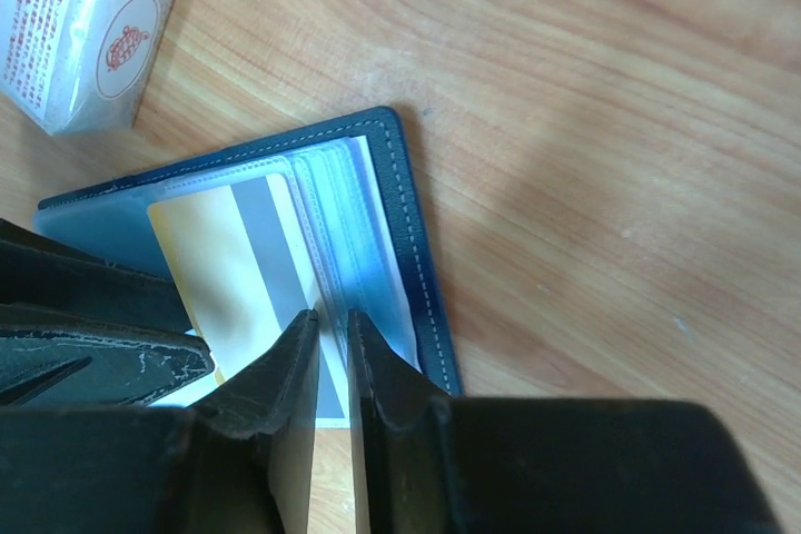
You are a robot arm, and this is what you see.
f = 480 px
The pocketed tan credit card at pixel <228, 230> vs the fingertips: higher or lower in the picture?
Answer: higher
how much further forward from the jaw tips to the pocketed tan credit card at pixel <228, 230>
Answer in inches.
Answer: 0.9 inches
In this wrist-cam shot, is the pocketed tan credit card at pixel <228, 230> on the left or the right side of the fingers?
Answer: left
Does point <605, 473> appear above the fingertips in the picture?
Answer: no
